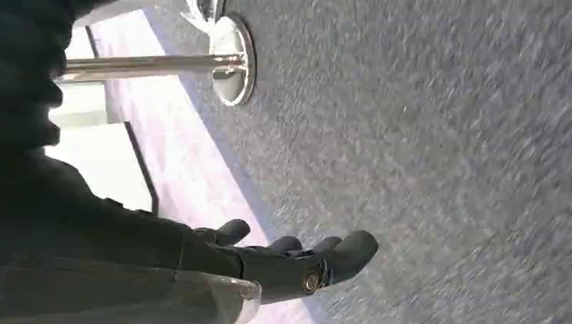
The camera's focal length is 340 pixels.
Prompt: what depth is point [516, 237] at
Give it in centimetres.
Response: Estimated at 53.7 centimetres.

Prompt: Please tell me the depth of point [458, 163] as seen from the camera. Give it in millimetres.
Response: That's 589 millimetres.

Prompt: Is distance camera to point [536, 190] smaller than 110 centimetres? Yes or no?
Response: Yes

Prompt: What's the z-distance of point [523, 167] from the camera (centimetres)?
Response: Close to 50.6 centimetres.

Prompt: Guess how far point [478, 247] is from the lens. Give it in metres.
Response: It's 0.589 metres away.

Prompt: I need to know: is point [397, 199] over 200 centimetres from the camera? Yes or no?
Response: No

